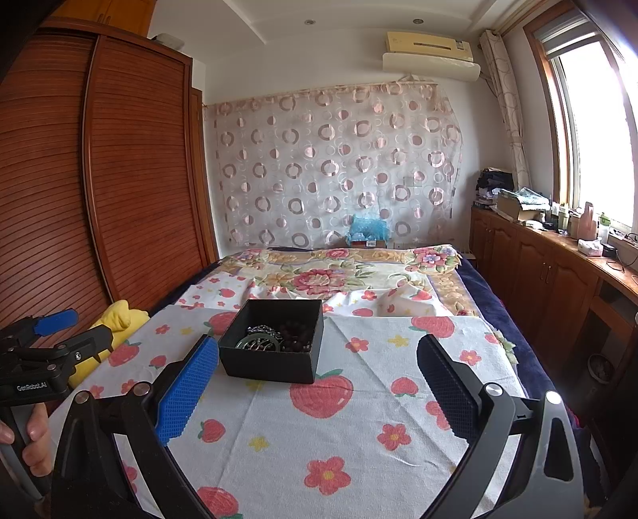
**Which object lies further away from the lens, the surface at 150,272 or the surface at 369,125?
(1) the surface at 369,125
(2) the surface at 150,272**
(1)

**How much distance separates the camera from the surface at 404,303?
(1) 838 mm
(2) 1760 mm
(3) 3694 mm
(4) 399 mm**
(1)

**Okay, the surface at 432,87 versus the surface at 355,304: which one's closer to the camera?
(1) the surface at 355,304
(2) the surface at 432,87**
(1)

